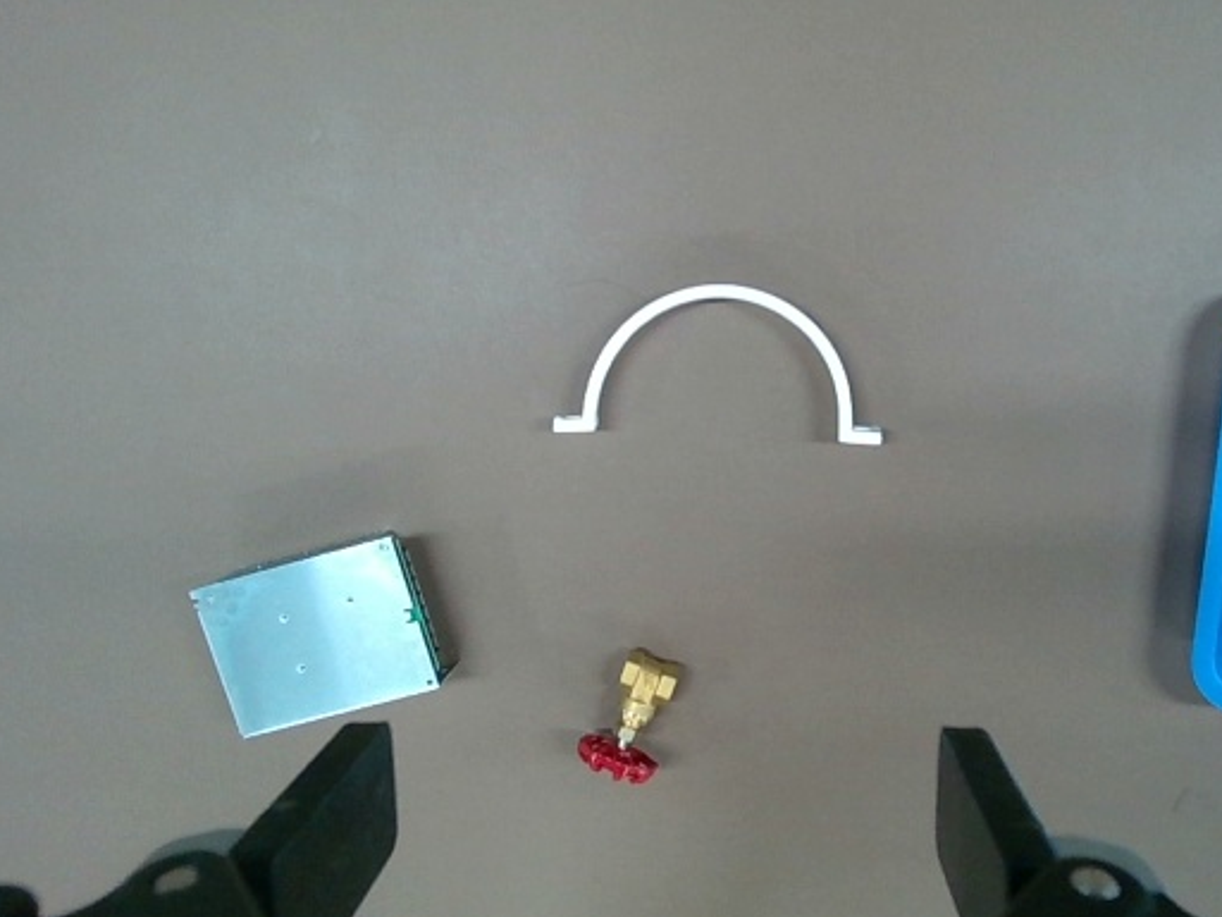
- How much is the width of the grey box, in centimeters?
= 13.3
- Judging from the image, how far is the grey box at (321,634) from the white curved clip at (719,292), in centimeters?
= 31.8
